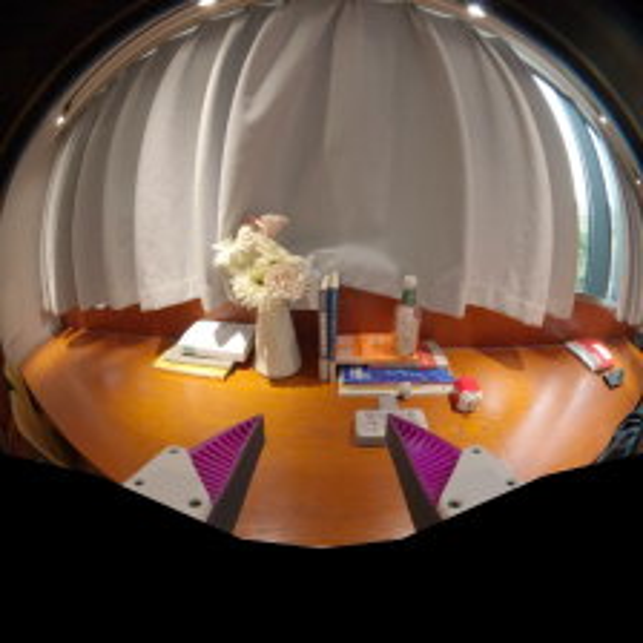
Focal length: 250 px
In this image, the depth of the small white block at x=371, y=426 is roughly 43 centimeters.
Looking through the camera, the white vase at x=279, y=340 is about 61 centimeters away.
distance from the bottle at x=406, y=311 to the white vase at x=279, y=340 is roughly 31 centimeters
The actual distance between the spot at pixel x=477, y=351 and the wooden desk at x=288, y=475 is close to 69 centimeters.
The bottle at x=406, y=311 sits 56 centimeters from the camera.
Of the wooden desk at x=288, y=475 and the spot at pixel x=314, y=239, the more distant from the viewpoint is the spot at pixel x=314, y=239.
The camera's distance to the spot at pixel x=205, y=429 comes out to 45 centimeters.
